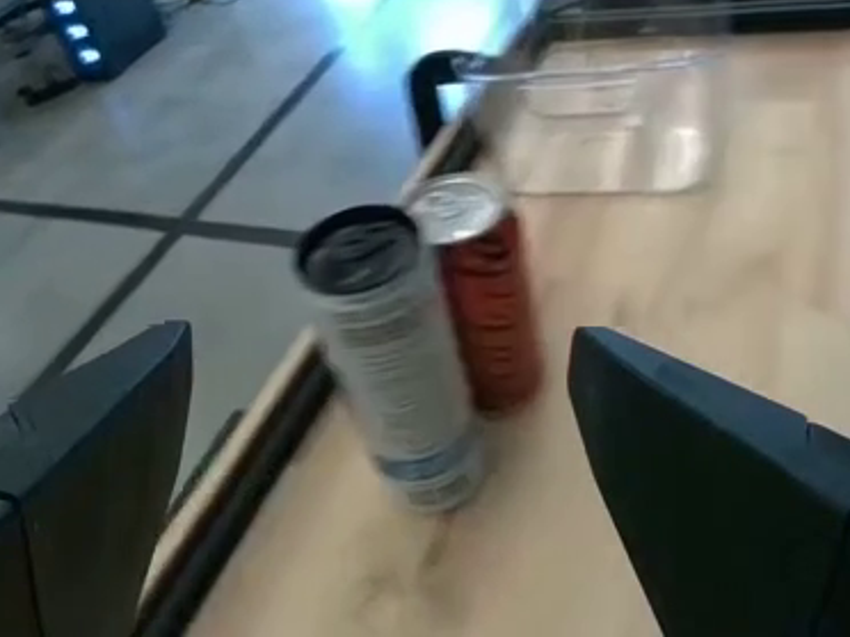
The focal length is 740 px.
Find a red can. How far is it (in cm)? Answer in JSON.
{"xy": [480, 293], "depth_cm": 35.1}
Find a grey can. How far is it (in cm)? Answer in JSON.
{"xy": [385, 352], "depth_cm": 29.7}
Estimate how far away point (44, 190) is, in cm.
268.3
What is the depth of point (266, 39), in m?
3.192
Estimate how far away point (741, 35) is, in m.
0.626
